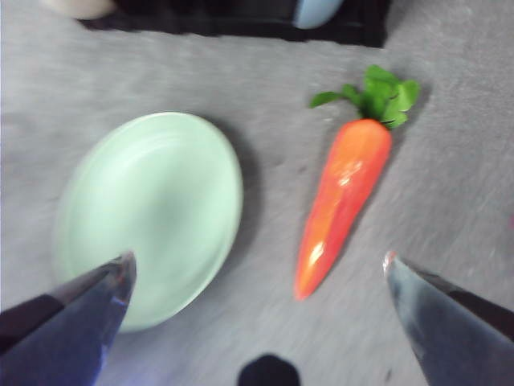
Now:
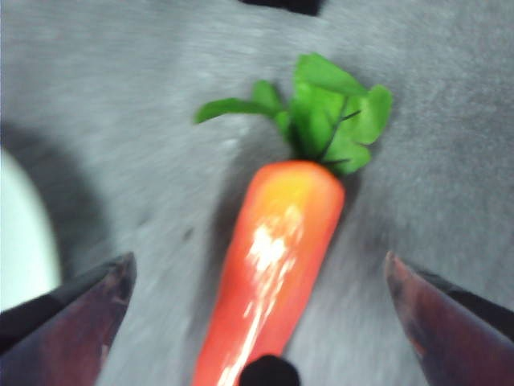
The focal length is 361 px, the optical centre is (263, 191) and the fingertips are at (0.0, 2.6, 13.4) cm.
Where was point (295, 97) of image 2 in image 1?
[365, 90]
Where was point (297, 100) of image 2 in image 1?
[366, 91]
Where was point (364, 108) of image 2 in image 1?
[401, 91]
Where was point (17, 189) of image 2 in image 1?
[219, 139]
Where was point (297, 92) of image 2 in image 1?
[367, 87]
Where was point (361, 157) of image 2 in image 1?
[400, 118]
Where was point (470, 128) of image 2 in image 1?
[472, 104]
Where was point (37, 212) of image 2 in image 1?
[231, 152]
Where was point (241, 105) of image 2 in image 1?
[334, 96]
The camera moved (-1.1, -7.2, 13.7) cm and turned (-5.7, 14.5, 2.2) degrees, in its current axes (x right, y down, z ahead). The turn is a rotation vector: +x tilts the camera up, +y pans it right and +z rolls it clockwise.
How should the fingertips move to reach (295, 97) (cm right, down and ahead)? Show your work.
Same point in image 1: (365, 90)
Lens distortion: small
Corrected for the turn = (365, 90) rotated by (5.7, -14.5, -2.2) degrees = (268, 52)
Parallax in y = 52 − 97 = -45 px
Pixels from centre = 52 − 191 = -139 px
Depth = (focal length × move down − pixels from centre × move ahead) / parallax = (361 × (-7.2) − (-139) × 13.7) / (-45) = (-2599.2 − (-1904.3)) / (-45) = -694.9 / (-45) = 15.4 cm
Right of the camera = (x − centre x) × depth / focal length = (295 − 263) × 15.4 / 361 = 1.4 cm
Down from the camera = (y − centre y) × depth / focal length = (97 − 191) × 15.4 / 361 = -4.0 cm
Offset = (right, down, depth) − fingertips = (1.4, -4.0, 15.4) − (0.0, 2.6, 13.4) = (1.4, -6.6, 2.0) cm
If I closed now, would that point be between the fingertips? no
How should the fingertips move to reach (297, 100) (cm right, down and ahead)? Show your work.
Same point in image 1: (366, 91)
Lens distortion: small
Corrected for the turn = (366, 91) rotated by (5.7, -14.5, -2.2) degrees = (269, 53)
Parallax in y = 53 − 100 = -47 px
Pixels from centre = 53 − 191 = -138 px
Depth = (focal length × move down − pixels from centre × move ahead) / parallax = (361 × (-7.2) − (-138) × 13.7) / (-47) = (-2599.2 − (-1890.6)) / (-47) = -708.6 / (-47) = 15.1 cm
Right of the camera = (x − centre x) × depth / focal length = (297 − 263) × 15.1 / 361 = 1.4 cm
Down from the camera = (y − centre y) × depth / focal length = (100 − 191) × 15.1 / 361 = -3.8 cm
Offset = (right, down, depth) − fingertips = (1.4, -3.8, 15.1) − (0.0, 2.6, 13.4) = (1.4, -6.4, 1.7) cm
If I closed now, would that point be between the fingertips? no
